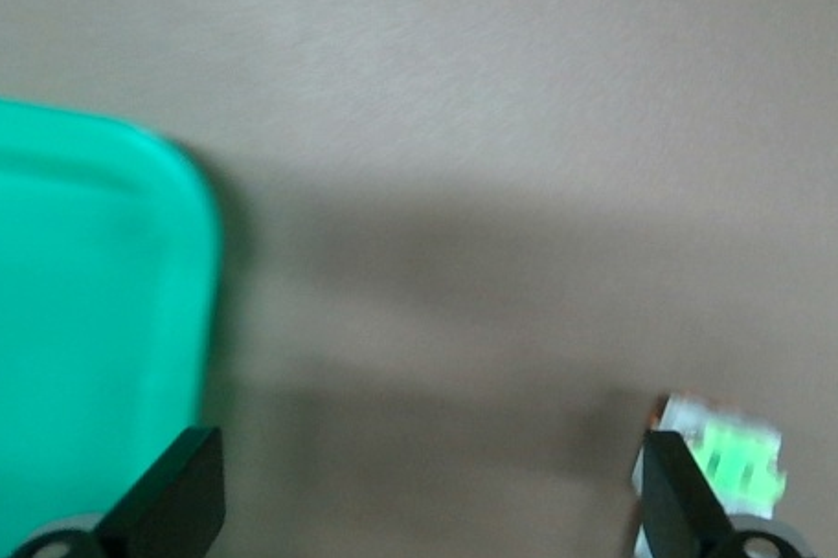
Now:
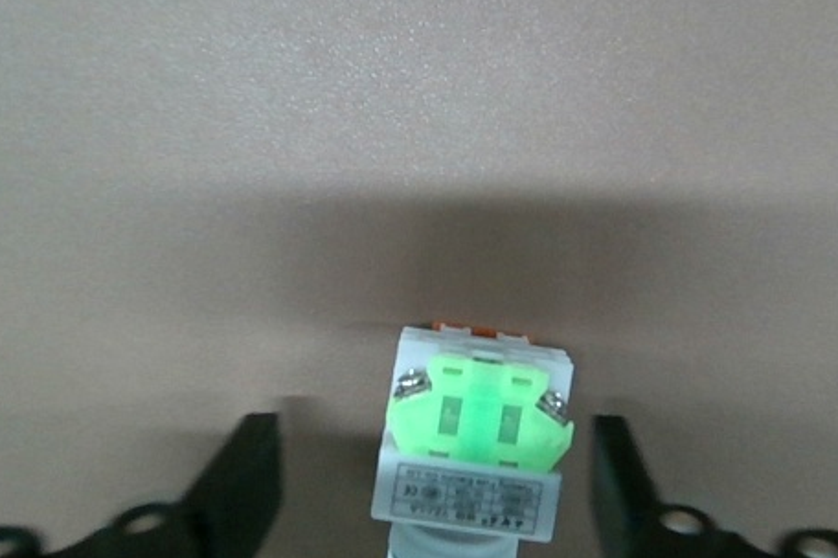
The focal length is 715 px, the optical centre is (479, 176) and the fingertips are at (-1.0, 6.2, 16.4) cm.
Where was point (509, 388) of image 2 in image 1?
[750, 450]
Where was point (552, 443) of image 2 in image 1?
[771, 491]
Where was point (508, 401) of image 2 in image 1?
[748, 458]
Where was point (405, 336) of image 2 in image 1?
[674, 401]
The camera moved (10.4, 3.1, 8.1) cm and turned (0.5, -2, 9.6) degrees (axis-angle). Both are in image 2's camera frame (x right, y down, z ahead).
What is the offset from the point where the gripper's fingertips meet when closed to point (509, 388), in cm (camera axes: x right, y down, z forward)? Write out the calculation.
Same point in image 1: (750, 450)
Lens distortion: small
Without the rotation = (750, 450) rotated by (-0.5, 2, -9.6) degrees = (823, 409)
Shift in x = 823 - 509 = 314 px
Pixels from centre = 823 - 479 = 344 px
Depth = (focal length * move right - pixels from centre * move ahead) / shift = (715 * 10.4 - 344 * 8.1) / 314 = (7436 - 2786.4) / 314 = 4649.6 / 314 = 14.8 cm
Right of the camera = (x - centre x) * depth / focal length = (509 - 479) * 14.8 / 715 = 0.6 cm
Down from the camera = (y - centre y) * depth / focal length = (388 - 176) * 14.8 / 715 = 4.4 cm
From the fingertips = (right, down, depth) - fingertips = (0.6, 4.4, 14.8) - (-1.0, 6.2, 16.4) = (1.6, -1.8, -1.6) cm
Is that point where the fingertips would close? no
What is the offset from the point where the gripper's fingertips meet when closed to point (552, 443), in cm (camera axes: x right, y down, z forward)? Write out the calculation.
Same point in image 1: (771, 491)
Lens distortion: small
Without the rotation = (771, 491) rotated by (-0.5, 2, -9.6) degrees = (852, 447)
Shift in x = 852 - 552 = 300 px
Pixels from centre = 852 - 479 = 373 px
Depth = (focal length * move right - pixels from centre * move ahead) / shift = (715 * 10.4 - 373 * 8.1) / 300 = (7436 - 3021.3) / 300 = 4414.7 / 300 = 14.7 cm
Right of the camera = (x - centre x) * depth / focal length = (552 - 479) * 14.7 / 715 = 1.5 cm
Down from the camera = (y - centre y) * depth / focal length = (443 - 176) * 14.7 / 715 = 5.5 cm
From the fingertips = (right, down, depth) - fingertips = (1.5, 5.5, 14.7) - (-1.0, 6.2, 16.4) = (2.5, -0.7, -1.7) cm
Is that point where the fingertips would close? maybe
